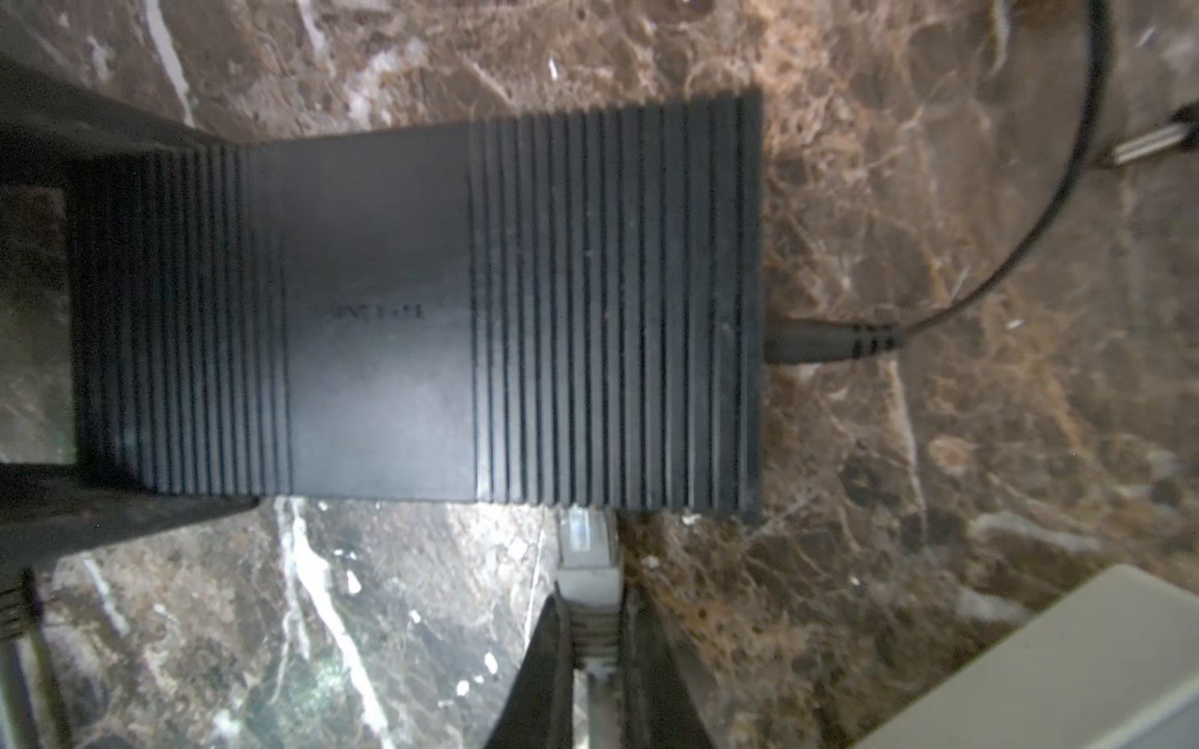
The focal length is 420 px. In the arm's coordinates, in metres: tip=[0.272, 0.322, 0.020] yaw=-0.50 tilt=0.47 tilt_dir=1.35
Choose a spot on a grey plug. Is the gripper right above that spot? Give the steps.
Grey plug: pixel (587, 551)
Where the gripper would land: (594, 610)
Offset right in the image ≈ 0.000 m
Offset up in the image ≈ 0.015 m
Image right, in the arm's axes = (cos(yaw), sin(yaw)) = (cos(-0.50), sin(-0.50)) = (0.878, -0.479)
Image up, in the arm's axes = (-sin(yaw), cos(yaw)) = (0.479, 0.878)
Move = offset right × image right + offset up × image up = 0.000 × (0.878, -0.479) + 0.015 × (0.479, 0.878) = (0.007, 0.013) m
Target = tip + move = (0.272, 0.322) + (0.007, 0.013) = (0.279, 0.335) m
Distance to move = √(0.007² + 0.013²) = 0.015 m
Lined up (within 0.02 m)? 0.015 < 0.02, so yes
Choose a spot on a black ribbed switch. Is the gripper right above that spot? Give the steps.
Black ribbed switch: pixel (416, 311)
Where the gripper would land: (594, 610)
Offset right in the image ≈ -0.029 m
Offset up in the image ≈ 0.061 m
Image right, in the arm's axes = (cos(yaw), sin(yaw)) = (cos(-0.50), sin(-0.50)) = (0.878, -0.479)
Image up, in the arm's axes = (-sin(yaw), cos(yaw)) = (0.479, 0.878)
Move = offset right × image right + offset up × image up = -0.029 × (0.878, -0.479) + 0.061 × (0.479, 0.878) = (0.004, 0.067) m
Target = tip + move = (0.272, 0.322) + (0.004, 0.067) = (0.276, 0.389) m
Distance to move = √(0.004² + 0.067²) = 0.067 m
Lined up (within 0.02 m)? 0.067 ≥ 0.02, so no
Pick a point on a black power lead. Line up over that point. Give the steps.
Black power lead: pixel (831, 341)
Where the gripper would land: (594, 610)
Offset right in the image ≈ 0.050 m
Offset up in the image ≈ 0.056 m
Image right, in the arm's axes = (cos(yaw), sin(yaw)) = (cos(-0.50), sin(-0.50)) = (0.878, -0.479)
Image up, in the arm's axes = (-sin(yaw), cos(yaw)) = (0.479, 0.878)
Move = offset right × image right + offset up × image up = 0.050 × (0.878, -0.479) + 0.056 × (0.479, 0.878) = (0.071, 0.025) m
Target = tip + move = (0.272, 0.322) + (0.071, 0.025) = (0.343, 0.347) m
Distance to move = √(0.071² + 0.025²) = 0.075 m
Lined up before the move (within 0.02 m)? 0.075 ≥ 0.02, so no
